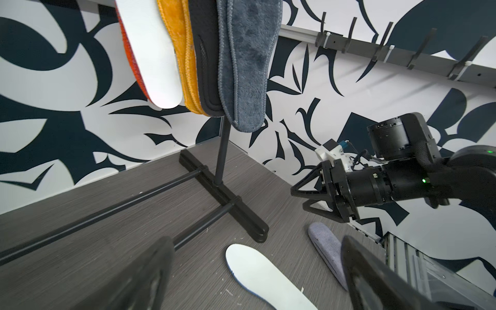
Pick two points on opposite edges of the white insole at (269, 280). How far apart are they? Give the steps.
Real size ≈ 6.7 cm
Opposite edges: (256, 295), (279, 271)
Size in the image = sqrt((279 - 256)^2 + (295 - 271)^2) = 33 px
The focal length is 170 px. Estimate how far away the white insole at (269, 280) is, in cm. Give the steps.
Depth = focal length * real size / size in the image = 170 * 6.7 / 33 = 34.5 cm
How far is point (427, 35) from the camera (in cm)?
36.2
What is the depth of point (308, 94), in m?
0.581
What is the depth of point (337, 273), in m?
0.394
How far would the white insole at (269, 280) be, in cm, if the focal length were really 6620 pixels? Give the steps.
Depth = focal length * real size / size in the image = 6620 * 6.7 / 33 = 1344.1 cm
